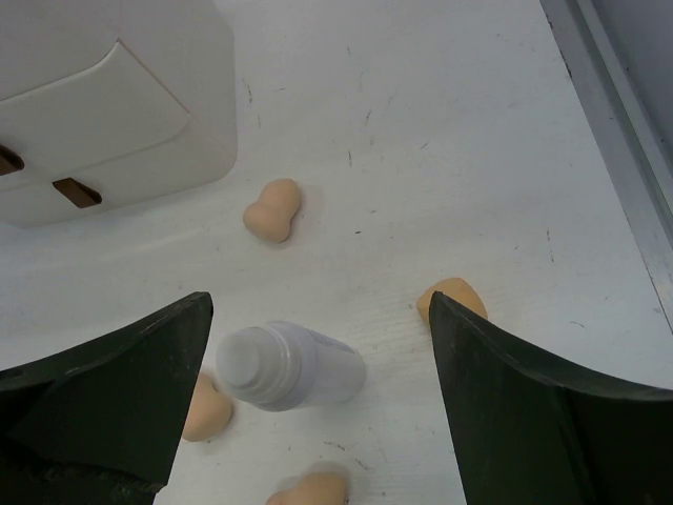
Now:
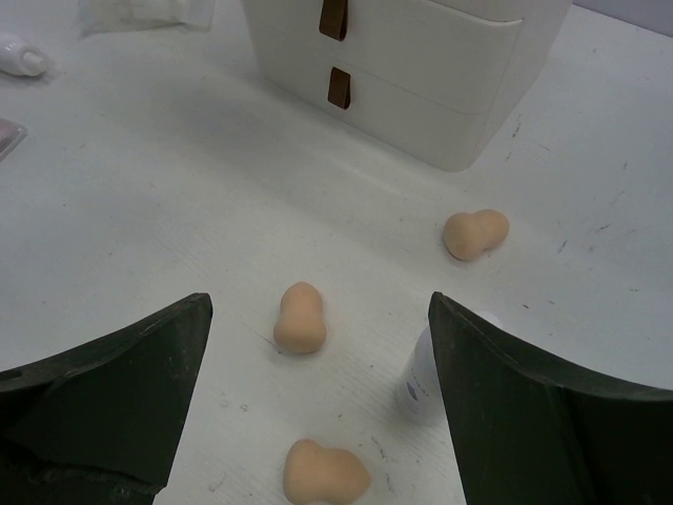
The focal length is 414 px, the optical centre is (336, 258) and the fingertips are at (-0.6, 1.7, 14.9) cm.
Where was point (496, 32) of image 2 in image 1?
[109, 67]
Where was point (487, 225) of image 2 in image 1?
[272, 200]
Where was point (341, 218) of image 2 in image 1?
[172, 290]
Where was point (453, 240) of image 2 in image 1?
[261, 233]
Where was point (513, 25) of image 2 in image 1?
[116, 50]
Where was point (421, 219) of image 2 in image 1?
[231, 234]
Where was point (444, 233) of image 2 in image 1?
[252, 232]
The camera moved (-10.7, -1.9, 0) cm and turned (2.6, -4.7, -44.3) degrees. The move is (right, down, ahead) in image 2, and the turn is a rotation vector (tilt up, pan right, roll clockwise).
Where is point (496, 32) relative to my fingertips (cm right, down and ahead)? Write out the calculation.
In image 1: (109, 67)
Lens distortion: small
Corrected for the turn = (109, 67) rotated by (-2.6, 4.7, 44.3) degrees = (332, 6)
Disparity in x = 332 − 496 = -164 px
Pixels from centre = 332 − 336 = -4 px
Depth = (focal length × move right − pixels from centre × move ahead) / disparity = (414 × (-10.7) − (-4) × 0) / (-164) = (-4429.8 − 0) / (-164) = -4429.8 / (-164) = 27.0 cm
Right of the camera ≈ 10.6 cm
Down from the camera ≈ -15.0 cm
From the fingertips = (right, down, depth) − fingertips = (10.6, -15.0, 27.0) − (-0.6, 1.7, 14.9) = (11.2, -16.7, 12.1) cm
Is that point where the fingertips would close? no
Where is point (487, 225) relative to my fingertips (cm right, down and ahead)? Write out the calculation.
In image 1: (272, 200)
Lens distortion: small
Corrected for the turn = (272, 200) rotated by (-2.6, 4.7, 44.3) degrees = (354, 202)
Disparity in x = 354 − 487 = -133 px
Pixels from centre = 354 − 336 = 18 px
Depth = (focal length × move right − pixels from centre × move ahead) / disparity = (414 × (-10.7) − 18 × 0) / (-133) = (-4429.8 − 0) / (-133) = -4429.8 / (-133) = 33.3 cm
Right of the camera = (x − centre x) × depth / focal length = (487 − 336) × 33.3 / 414 = 12.1 cm
Down from the camera = (y − centre y) × depth / focal length = (225 − 258) × 33.3 / 414 = -2.7 cm
From the fingertips = (right, down, depth) − fingertips = (12.1, -2.7, 33.3) − (-0.6, 1.7, 14.9) = (12.7, -4.4, 18.4) cm
Is that point where the fingertips would close? no
